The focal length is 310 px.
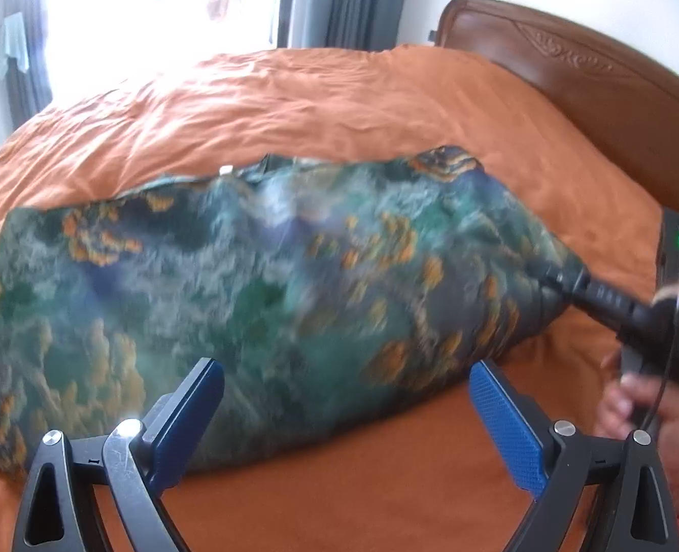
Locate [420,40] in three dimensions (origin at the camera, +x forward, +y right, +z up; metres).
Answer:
(1.875, 0.611, 1.818)

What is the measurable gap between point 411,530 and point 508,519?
74mm

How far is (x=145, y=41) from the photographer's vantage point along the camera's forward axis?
5.081 ft

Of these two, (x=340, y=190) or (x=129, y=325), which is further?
(x=340, y=190)

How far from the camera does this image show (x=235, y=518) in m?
0.139

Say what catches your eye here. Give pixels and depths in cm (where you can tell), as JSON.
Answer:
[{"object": "large green garment", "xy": [226, 294]}, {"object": "orange bed cover", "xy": [328, 106], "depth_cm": 59.7}, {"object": "brown carved headboard", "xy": [602, 91]}]

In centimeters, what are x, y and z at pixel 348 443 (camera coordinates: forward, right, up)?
(18.7, 0.5, -11.0)

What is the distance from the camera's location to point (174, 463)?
0.218ft

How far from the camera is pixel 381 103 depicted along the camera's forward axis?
0.693m

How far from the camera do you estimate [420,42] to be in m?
1.875

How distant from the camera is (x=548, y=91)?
3.269 feet

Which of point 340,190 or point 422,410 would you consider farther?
point 340,190

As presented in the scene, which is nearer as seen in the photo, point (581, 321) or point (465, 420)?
point (465, 420)

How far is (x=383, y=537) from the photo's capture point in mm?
145

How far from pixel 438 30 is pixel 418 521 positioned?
2323mm

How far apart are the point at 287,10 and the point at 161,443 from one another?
108.72 inches

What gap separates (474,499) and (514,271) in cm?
19.3

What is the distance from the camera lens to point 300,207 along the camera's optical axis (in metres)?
0.255
